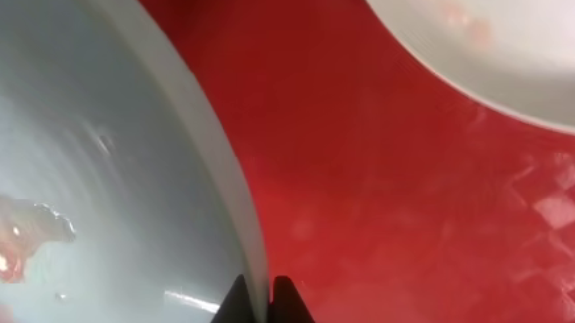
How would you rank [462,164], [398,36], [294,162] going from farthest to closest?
[294,162]
[462,164]
[398,36]

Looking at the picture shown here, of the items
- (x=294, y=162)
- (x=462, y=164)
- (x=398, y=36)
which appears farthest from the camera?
(x=294, y=162)

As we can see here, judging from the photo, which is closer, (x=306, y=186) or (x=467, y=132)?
(x=467, y=132)

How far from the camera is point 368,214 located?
190 millimetres

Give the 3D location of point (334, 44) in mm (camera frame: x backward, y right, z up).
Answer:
(-166, 18, 46)

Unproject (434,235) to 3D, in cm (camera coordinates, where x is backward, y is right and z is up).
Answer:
(-18.4, 6.1, -3.1)

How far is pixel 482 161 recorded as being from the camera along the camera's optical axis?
6.55 inches

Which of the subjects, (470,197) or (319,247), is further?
(319,247)

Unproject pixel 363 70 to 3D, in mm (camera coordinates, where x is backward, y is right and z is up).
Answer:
(-167, 29, 35)

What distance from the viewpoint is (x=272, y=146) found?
0.19m

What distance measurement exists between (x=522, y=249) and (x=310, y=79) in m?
0.11

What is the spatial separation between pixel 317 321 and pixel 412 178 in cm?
9.3

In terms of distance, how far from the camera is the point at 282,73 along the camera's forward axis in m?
0.18

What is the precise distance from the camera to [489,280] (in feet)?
0.60

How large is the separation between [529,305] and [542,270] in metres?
0.02

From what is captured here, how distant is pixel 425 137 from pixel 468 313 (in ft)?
0.27

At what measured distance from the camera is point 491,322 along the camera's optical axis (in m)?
0.19

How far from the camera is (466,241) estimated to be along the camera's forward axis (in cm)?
18.1

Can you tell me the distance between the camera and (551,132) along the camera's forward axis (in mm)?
155

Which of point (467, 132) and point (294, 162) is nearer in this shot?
point (467, 132)

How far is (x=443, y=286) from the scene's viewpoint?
192 mm

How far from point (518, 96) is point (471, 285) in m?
0.09
